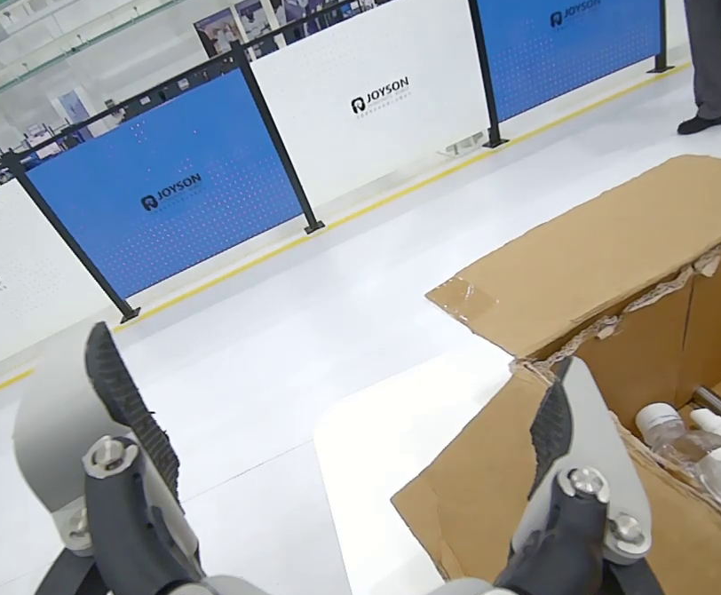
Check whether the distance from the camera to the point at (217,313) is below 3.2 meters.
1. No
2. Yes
2
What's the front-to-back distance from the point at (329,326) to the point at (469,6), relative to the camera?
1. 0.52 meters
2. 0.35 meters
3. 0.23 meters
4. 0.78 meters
4
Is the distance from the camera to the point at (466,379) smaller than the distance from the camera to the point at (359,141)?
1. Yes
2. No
1
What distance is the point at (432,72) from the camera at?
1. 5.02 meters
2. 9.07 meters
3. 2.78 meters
3
